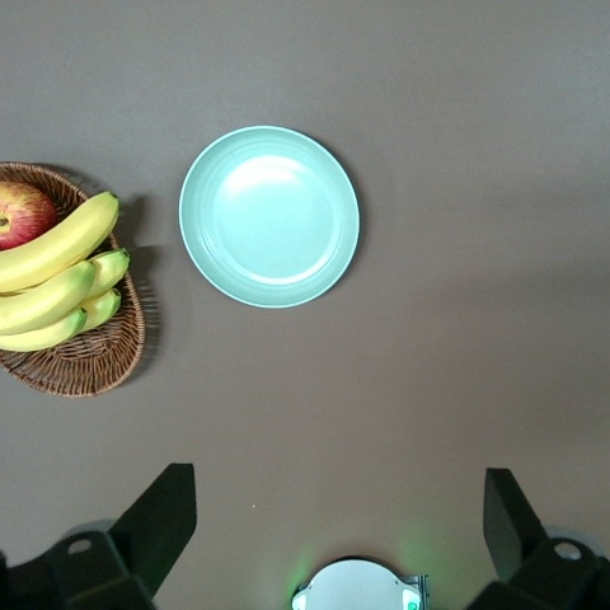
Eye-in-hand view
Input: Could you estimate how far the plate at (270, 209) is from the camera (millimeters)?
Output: 556 mm
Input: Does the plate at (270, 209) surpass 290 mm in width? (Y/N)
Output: N
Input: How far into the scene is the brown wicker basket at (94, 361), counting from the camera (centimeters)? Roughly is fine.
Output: 61 cm
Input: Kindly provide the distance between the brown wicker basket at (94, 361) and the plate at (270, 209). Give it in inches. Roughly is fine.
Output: 12 in
